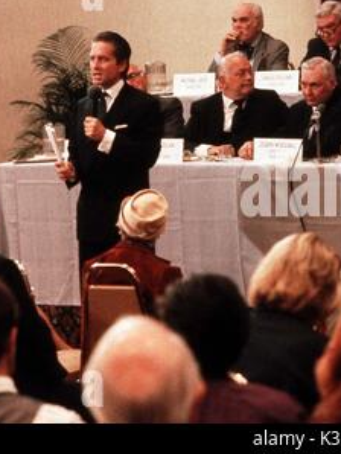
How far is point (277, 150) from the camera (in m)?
10.417
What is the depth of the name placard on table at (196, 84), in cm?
1302.4
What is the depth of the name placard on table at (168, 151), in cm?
1078.4
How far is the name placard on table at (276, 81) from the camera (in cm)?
1275.5
